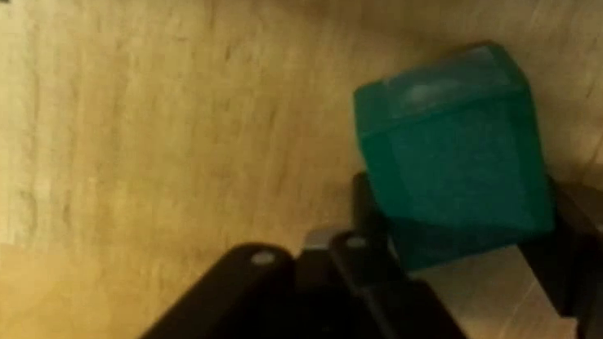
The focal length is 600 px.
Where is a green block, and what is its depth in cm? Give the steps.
Location: (458, 162)
Opposite edges: (430, 64), (480, 252)
Apparent size = √((480 − 430)² + (252 − 64)²) = 195 px
Real size ≈ 4.8 cm
Distance = focal length × real size / apparent size = 600 × 4.8 / 195 = 14.8 cm
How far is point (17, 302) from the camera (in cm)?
21.3
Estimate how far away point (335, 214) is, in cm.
19.1
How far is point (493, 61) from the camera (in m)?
0.144
